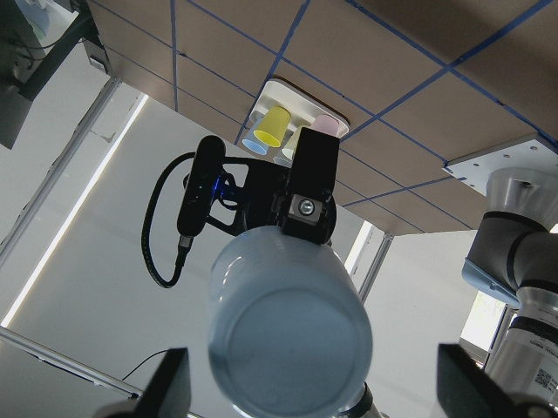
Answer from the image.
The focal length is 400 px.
Looking at the spot at pixel [20, 240] and the spot at pixel [312, 308], the one further back is the spot at pixel [20, 240].
The distance from the camera to the spot at pixel [132, 319] comes out to 2393 millimetres.
The spot at pixel [274, 326] appears at a camera distance of 133 millimetres.
